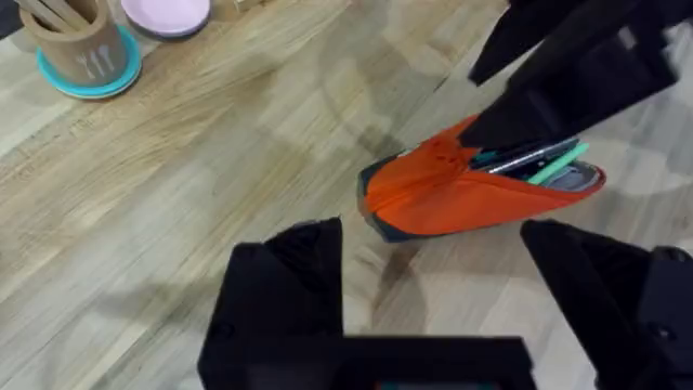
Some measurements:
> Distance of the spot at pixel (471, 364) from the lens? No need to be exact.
0.08 m
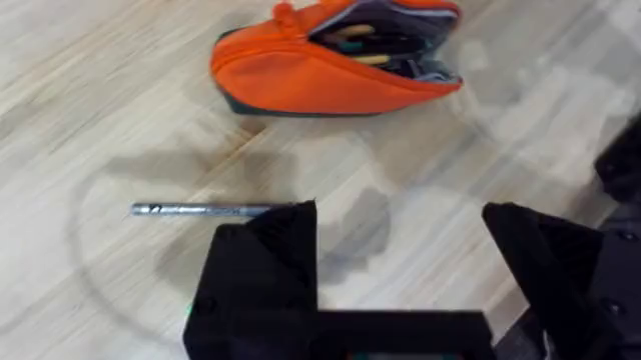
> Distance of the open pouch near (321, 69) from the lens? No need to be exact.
0.28 m
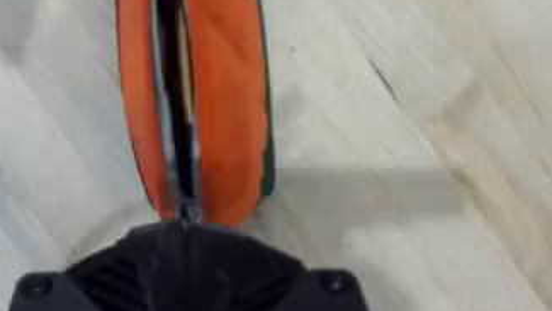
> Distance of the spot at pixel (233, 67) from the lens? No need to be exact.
0.31 m
